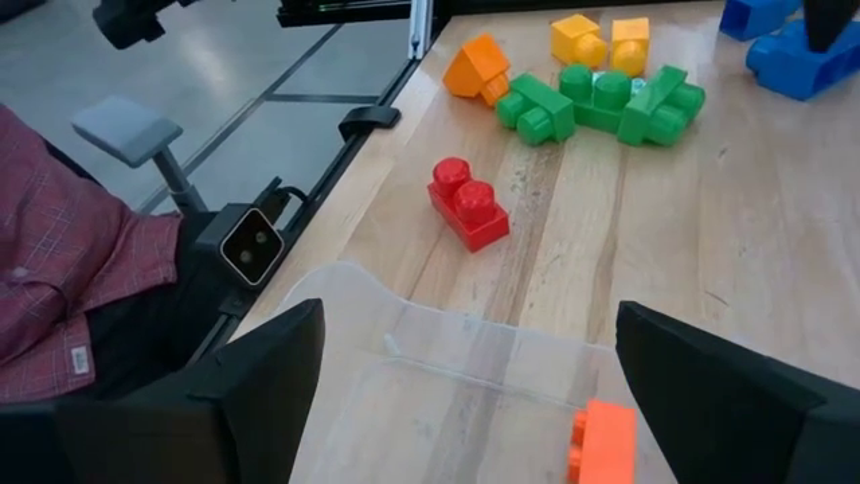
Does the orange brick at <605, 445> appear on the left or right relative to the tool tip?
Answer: right
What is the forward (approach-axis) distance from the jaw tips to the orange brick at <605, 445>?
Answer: 3.2 cm
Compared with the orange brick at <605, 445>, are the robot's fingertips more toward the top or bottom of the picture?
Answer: top
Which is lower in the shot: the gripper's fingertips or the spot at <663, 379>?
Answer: the spot at <663, 379>
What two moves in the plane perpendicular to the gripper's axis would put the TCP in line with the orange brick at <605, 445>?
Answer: right: 5.6 cm / down: 7.5 cm
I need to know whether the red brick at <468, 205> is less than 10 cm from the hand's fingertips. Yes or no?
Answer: no
